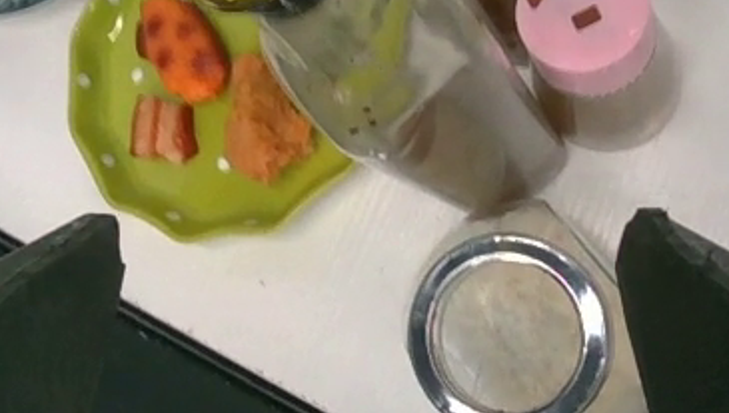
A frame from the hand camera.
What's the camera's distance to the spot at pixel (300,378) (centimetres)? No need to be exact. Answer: 43 cm
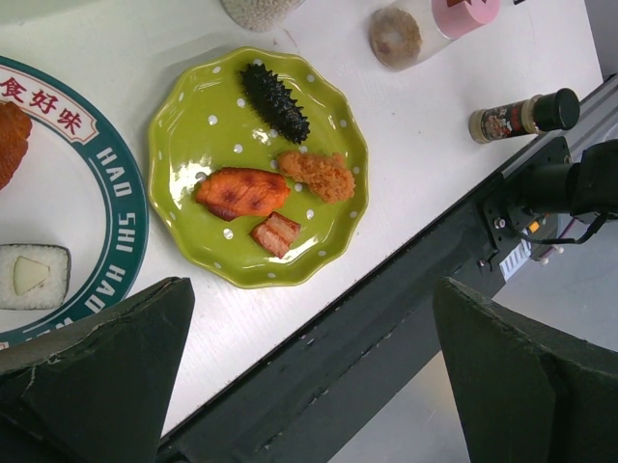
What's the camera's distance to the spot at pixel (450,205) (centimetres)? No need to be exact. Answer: 48 cm
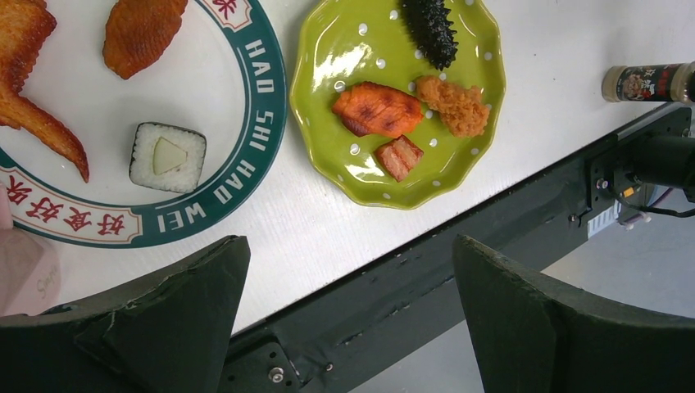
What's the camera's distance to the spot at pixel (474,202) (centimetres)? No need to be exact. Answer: 38 cm
